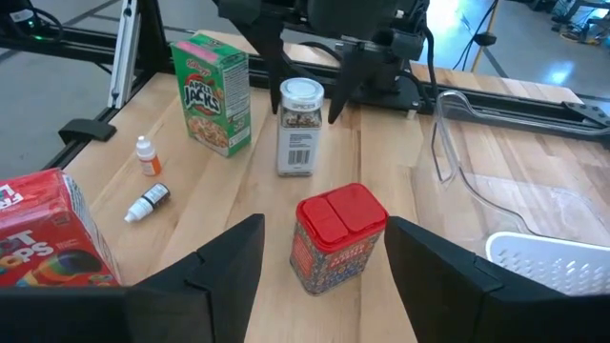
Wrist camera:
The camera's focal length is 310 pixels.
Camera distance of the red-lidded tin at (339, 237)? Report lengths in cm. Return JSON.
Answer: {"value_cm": 22.0}
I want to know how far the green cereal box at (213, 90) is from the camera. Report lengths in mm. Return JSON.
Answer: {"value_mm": 321}
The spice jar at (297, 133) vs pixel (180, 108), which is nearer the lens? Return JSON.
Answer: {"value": "spice jar at (297, 133)"}
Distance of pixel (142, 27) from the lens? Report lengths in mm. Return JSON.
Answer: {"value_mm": 447}
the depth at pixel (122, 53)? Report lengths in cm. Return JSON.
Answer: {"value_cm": 43.1}
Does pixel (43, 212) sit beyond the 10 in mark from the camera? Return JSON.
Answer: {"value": false}
